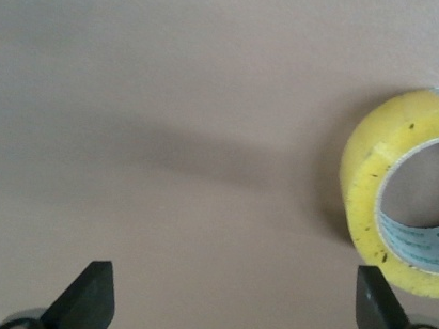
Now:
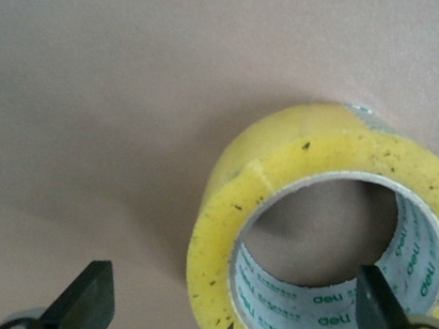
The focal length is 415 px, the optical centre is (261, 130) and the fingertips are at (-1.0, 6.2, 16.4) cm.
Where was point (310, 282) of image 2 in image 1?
[432, 223]
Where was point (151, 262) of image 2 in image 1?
[311, 226]
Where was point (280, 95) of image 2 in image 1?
[380, 93]
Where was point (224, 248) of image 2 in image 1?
[370, 204]
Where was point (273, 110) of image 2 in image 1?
[377, 104]
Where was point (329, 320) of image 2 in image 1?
out of view
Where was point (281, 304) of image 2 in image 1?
[414, 241]
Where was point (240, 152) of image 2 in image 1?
[364, 139]
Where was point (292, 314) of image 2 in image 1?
[423, 246]
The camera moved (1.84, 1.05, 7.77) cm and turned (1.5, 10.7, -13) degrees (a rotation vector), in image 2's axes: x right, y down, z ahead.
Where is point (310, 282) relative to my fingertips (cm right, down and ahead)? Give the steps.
Match in image 1: (432, 223)
Lens distortion: small
Corrected for the turn = (432, 223) rotated by (-1.5, -10.7, 13) degrees = (324, 255)
Shift in y = 255 - 282 = -27 px
Pixels from centre = 255 - 130 = 125 px
Depth = (focal length * move down - pixels from centre * move ahead) / shift = (415 * 1.05 - 125 * 7.77) / (-27) = (435.75 - 971.25) / (-27) = -535.5 / (-27) = 19.8 cm
Right of the camera = (x - centre x) * depth / focal length = (310 - 261) * 19.8 / 415 = 2.3 cm
Down from the camera = (y - centre y) * depth / focal length = (282 - 130) * 19.8 / 415 = 7.3 cm
From the fingertips = (right, down, depth) - fingertips = (2.3, 7.3, 19.8) - (-1.0, 6.2, 16.4) = (3.3, 1.1, 3.4) cm
Would the fingertips close on that exact spot? no
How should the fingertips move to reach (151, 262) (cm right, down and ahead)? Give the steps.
Match in image 1: (311, 226)
Lens distortion: small
Corrected for the turn = (311, 226) rotated by (-1.5, -10.7, 13) degrees = (210, 238)
Shift in x = 210 - 151 = 59 px
Pixels from centre = 210 - 261 = -51 px
Depth = (focal length * move right - pixels from centre * move ahead) / shift = (415 * 1.84 - (-51) * 7.77) / 59 = (763.6 - (-396.27)) / 59 = 1159.87 / 59 = 19.7 cm
Right of the camera = (x - centre x) * depth / focal length = (151 - 261) * 19.7 / 415 = -5.2 cm
Down from the camera = (y - centre y) * depth / focal length = (262 - 130) * 19.7 / 415 = 6.3 cm
From the fingertips = (right, down, depth) - fingertips = (-5.2, 6.3, 19.7) - (-1.0, 6.2, 16.4) = (-4.2, 0.1, 3.3) cm
Would the fingertips close on that exact spot? no
